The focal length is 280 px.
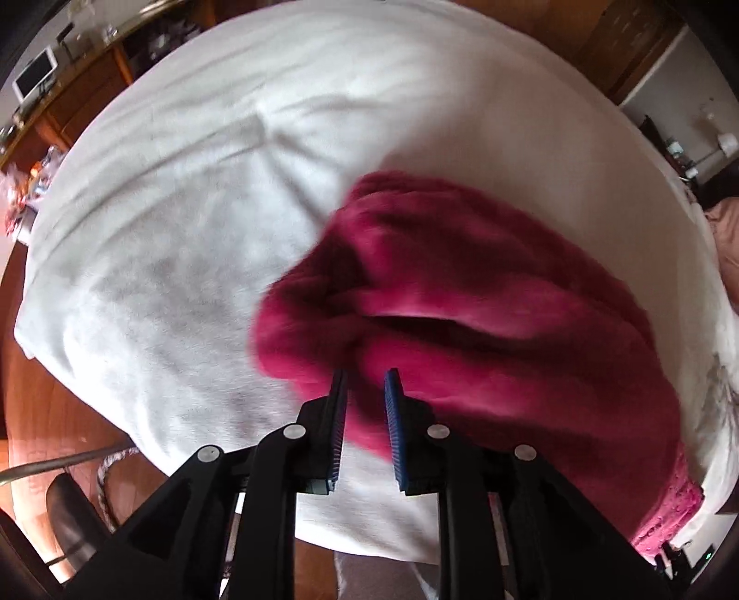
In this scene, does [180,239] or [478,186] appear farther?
[478,186]

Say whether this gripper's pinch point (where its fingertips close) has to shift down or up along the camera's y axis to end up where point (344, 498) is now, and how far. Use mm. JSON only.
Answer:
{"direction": "down", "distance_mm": 130}

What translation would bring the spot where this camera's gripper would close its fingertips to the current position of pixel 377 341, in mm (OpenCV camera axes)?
(6, -14, 38)

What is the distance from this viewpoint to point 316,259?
0.603 ft

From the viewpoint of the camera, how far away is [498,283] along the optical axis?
16.8 cm

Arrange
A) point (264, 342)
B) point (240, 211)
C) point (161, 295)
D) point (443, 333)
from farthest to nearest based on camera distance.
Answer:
1. point (240, 211)
2. point (161, 295)
3. point (443, 333)
4. point (264, 342)

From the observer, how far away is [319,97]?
10.52 inches

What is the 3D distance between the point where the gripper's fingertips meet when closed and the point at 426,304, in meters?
0.06

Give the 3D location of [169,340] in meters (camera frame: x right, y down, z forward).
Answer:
(-0.170, 0.030, 0.203)

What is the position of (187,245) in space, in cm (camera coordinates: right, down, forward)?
(-16.6, -5.6, 22.4)

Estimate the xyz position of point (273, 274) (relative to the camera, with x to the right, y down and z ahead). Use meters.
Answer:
(-0.079, -0.027, 0.235)

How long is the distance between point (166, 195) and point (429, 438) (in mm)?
312

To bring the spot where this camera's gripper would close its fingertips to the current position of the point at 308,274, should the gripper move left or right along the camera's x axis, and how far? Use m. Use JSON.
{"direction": "left", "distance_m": 0.036}

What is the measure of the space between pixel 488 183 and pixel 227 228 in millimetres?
263

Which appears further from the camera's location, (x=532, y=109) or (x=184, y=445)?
(x=532, y=109)

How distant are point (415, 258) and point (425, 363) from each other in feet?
0.20

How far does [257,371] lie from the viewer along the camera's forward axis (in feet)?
0.71

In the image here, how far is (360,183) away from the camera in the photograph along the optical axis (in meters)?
0.21

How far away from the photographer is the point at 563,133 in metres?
0.27

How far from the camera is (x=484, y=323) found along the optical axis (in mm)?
167

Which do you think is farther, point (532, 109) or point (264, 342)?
point (532, 109)

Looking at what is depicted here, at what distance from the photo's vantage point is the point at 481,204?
223 mm

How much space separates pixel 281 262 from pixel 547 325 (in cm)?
21.7

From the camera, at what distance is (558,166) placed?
266 mm

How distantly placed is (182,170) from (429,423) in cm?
32.2

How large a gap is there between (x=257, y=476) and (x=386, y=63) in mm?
402

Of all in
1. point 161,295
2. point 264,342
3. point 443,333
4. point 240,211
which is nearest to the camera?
point 264,342
